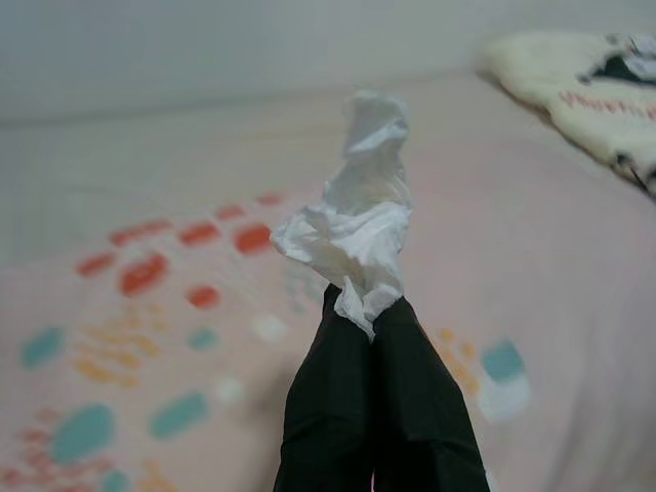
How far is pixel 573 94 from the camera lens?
72.0 cm

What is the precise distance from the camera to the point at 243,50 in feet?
2.638

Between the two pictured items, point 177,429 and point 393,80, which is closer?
point 177,429

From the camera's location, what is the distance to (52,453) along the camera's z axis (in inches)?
8.11

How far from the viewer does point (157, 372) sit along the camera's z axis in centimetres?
23.2

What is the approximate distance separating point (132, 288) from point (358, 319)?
0.245 meters

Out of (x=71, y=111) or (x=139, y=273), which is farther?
(x=71, y=111)

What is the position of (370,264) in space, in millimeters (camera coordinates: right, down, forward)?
(8, 4, 90)

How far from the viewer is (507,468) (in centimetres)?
21.3

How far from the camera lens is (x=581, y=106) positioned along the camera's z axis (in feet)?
2.274

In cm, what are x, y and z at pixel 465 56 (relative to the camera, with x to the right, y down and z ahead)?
(28.6, -40.3, 88.2)

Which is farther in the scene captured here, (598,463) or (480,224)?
(480,224)

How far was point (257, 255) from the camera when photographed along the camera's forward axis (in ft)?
0.975

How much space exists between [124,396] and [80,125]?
2.569 ft

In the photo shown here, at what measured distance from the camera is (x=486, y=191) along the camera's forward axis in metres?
0.348

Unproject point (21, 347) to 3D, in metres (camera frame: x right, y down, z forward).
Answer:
(-0.190, 0.062, 0.253)

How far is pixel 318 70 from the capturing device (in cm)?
84.3

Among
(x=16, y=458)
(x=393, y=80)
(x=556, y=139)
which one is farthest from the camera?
(x=393, y=80)

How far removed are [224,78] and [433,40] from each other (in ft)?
1.410

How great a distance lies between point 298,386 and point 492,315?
217 mm

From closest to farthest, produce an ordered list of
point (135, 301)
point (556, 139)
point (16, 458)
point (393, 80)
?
point (16, 458) < point (135, 301) < point (556, 139) < point (393, 80)

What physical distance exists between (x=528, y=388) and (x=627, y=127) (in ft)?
1.915

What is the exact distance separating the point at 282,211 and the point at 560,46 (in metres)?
0.780
